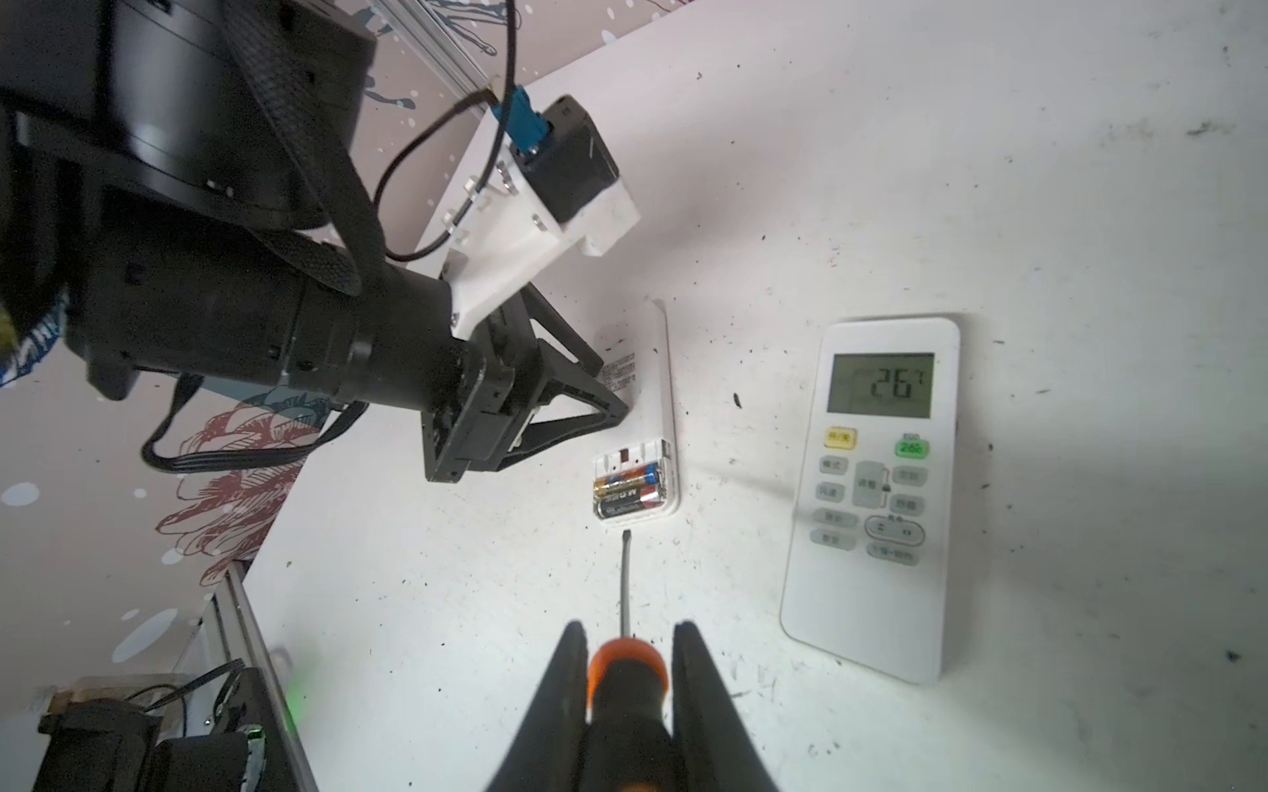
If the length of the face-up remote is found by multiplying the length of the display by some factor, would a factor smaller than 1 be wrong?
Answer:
yes
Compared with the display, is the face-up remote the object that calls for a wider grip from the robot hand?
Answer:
yes
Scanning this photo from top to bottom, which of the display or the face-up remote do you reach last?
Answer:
the face-up remote
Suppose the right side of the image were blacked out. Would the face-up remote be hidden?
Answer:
yes
